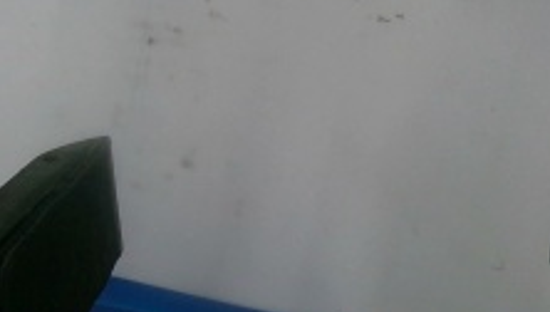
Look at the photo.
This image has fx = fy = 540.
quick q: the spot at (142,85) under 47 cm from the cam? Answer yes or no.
Yes
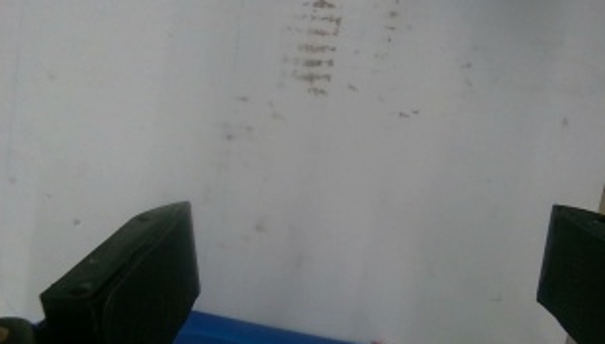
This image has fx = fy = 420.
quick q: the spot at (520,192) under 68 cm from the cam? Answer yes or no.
Yes
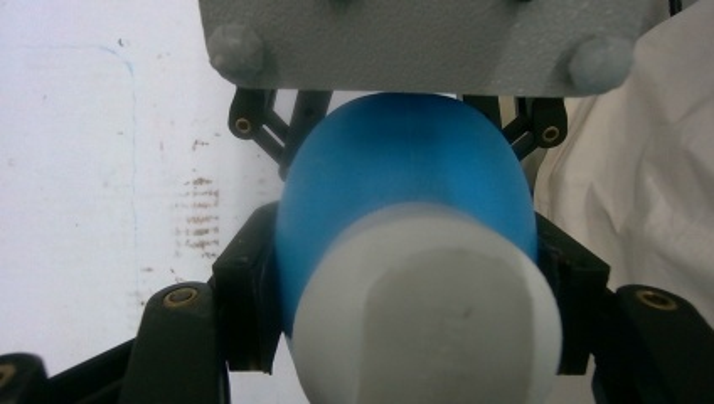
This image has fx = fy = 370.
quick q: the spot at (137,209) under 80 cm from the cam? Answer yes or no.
Yes
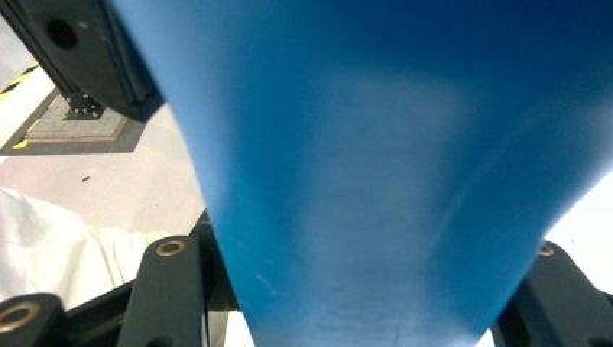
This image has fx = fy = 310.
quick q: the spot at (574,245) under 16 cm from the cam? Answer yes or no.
No
